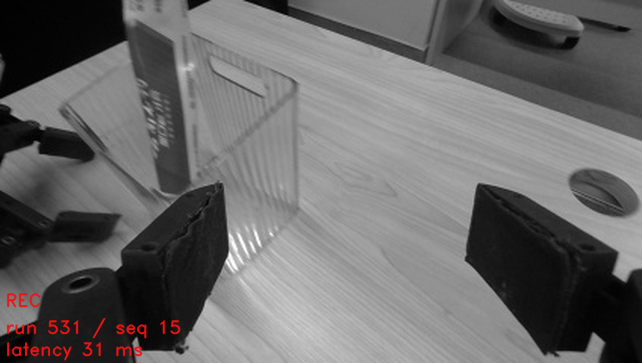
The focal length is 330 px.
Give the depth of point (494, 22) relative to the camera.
It's about 1.605 metres away.
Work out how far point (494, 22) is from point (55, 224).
Around 1.910 metres.
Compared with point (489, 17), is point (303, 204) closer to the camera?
Yep
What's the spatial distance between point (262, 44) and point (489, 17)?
Close to 1.651 metres.
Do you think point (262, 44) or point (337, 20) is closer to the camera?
That's point (262, 44).
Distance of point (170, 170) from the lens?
About 0.229 metres from the camera.
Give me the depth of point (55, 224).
It's about 0.218 metres away.
